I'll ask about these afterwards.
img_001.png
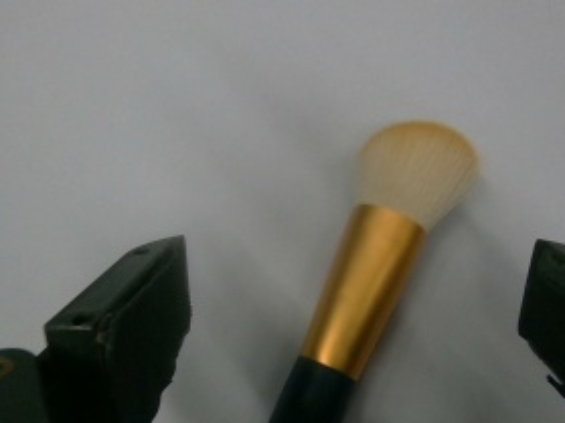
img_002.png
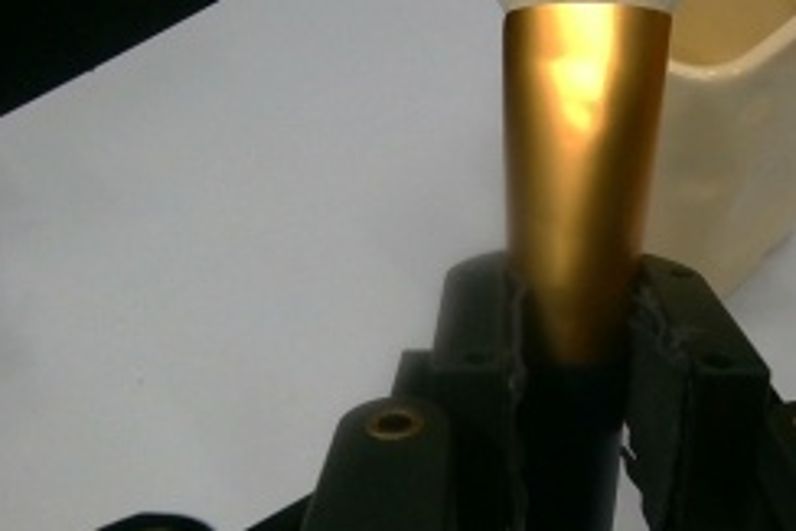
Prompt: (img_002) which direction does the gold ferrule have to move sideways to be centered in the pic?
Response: left

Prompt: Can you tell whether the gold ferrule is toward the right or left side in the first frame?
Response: right

